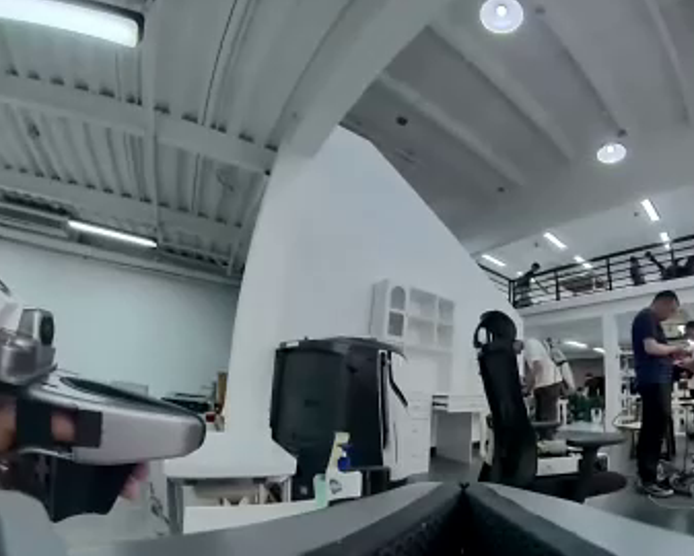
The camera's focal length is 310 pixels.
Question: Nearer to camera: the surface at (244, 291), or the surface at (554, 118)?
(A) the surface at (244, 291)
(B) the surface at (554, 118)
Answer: (A) the surface at (244, 291)

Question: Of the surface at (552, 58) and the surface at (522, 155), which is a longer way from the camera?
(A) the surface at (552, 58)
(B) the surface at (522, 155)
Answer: (B) the surface at (522, 155)

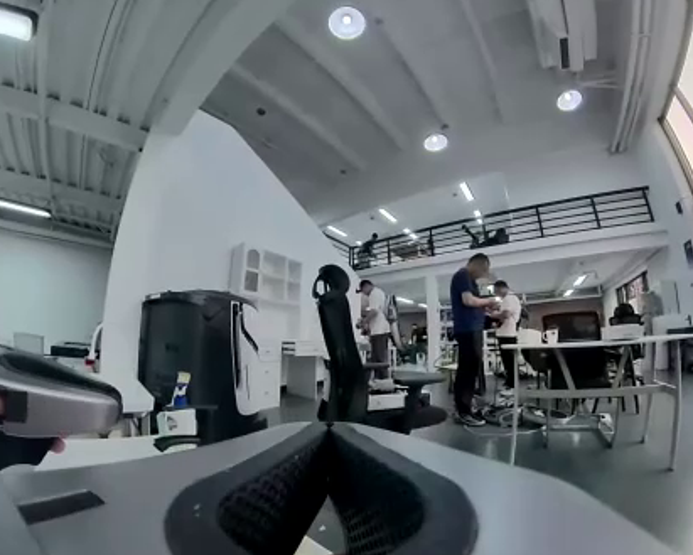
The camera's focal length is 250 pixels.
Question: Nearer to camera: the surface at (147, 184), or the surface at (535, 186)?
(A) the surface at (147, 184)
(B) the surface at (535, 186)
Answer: (A) the surface at (147, 184)

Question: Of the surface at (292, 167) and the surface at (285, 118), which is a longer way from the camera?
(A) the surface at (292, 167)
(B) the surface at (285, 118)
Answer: (A) the surface at (292, 167)

